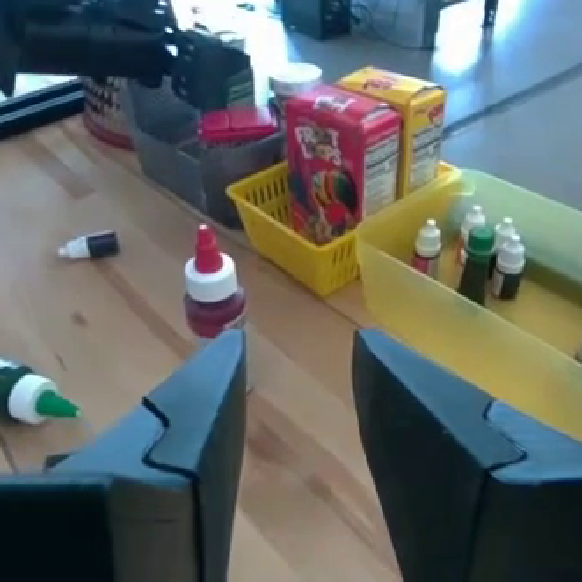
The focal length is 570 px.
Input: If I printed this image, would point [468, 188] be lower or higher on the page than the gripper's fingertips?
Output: Higher
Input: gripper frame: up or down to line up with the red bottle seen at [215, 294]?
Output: Down
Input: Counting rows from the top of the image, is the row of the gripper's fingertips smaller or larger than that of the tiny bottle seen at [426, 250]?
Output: Larger
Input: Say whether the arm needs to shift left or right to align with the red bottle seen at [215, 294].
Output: Left
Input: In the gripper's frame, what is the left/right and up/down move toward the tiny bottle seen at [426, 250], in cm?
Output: Right 11.1 cm / down 8.0 cm
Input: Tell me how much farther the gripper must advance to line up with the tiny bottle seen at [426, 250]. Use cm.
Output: 29.0 cm
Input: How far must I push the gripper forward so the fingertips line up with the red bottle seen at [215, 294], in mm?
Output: 181 mm
